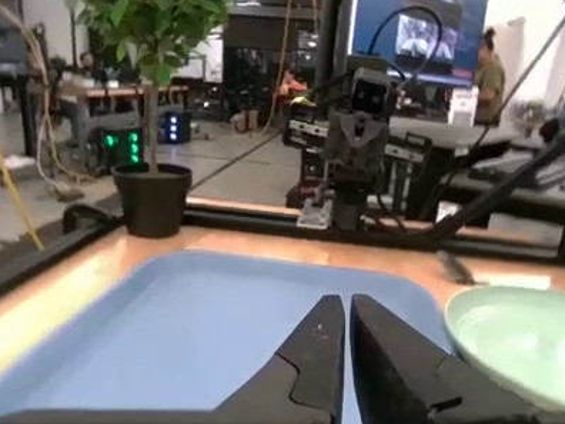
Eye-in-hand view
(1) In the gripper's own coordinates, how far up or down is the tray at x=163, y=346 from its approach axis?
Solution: 179 millimetres down
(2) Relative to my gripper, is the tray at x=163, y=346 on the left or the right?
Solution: left
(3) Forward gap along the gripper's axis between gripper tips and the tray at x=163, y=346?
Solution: 268 millimetres
